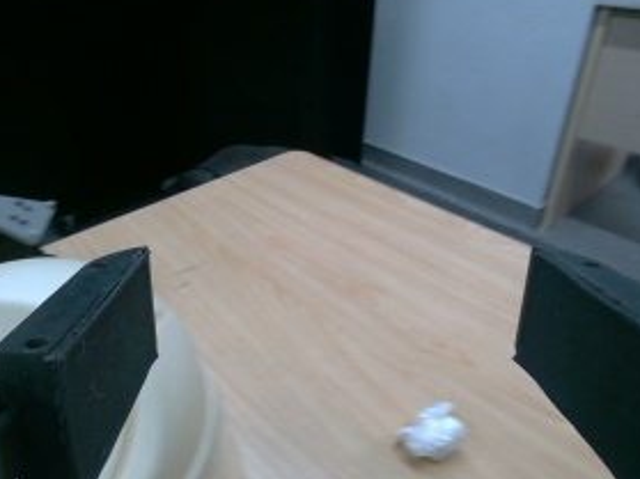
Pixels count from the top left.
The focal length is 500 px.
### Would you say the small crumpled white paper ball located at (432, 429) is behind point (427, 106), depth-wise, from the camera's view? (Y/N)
N.

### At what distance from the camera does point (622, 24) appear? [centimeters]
Approximately 124.8 centimeters.

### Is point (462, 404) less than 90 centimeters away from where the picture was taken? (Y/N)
Y.

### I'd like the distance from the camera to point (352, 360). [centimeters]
Approximately 40.0 centimeters.

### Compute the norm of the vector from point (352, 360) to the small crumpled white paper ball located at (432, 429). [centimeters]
Approximately 9.5 centimeters.

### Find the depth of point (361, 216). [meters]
Approximately 0.585 meters.

